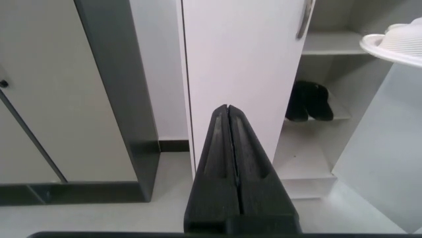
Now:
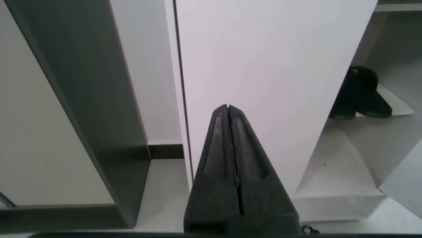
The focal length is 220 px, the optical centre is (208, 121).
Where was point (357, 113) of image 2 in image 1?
[309, 117]
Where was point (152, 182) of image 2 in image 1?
[162, 170]
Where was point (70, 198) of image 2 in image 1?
[106, 177]
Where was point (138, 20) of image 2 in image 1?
[156, 48]
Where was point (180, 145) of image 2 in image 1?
[186, 141]
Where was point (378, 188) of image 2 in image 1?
[331, 172]
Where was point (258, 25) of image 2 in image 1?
[235, 66]
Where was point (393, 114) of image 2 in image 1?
[335, 118]
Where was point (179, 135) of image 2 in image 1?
[185, 132]
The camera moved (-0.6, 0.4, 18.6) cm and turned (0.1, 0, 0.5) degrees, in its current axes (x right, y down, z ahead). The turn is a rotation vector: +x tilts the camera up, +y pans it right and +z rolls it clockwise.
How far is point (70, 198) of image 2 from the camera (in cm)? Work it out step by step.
In image 1: (106, 177)
Lens distortion: small
Without the rotation = (106, 177) rotated by (-0.1, 0, -0.5) degrees = (106, 178)
Shift in x = 106 − 70 = 36 px
Pixels from centre = 106 − 208 = -102 px
Depth = (focal length × move right − pixels from centre × move ahead) / shift = (220 × (-0.6) − (-102) × 18.6) / 36 = (-132 − (-1897.2)) / 36 = 1765.2 / 36 = 49.0 cm
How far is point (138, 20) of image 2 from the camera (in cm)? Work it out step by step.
In image 1: (156, 48)
Lens distortion: small
Without the rotation = (156, 48) rotated by (-0.1, 0, -0.5) degrees = (155, 49)
Shift in y = 49 − 20 = 29 px
Pixels from centre = 49 − 121 = -72 px
Depth = (focal length × move down − pixels from centre × move ahead) / shift = (220 × 0.4 − (-72) × 18.6) / 29 = (88 − (-1339.2)) / 29 = 1427.2 / 29 = 49.2 cm
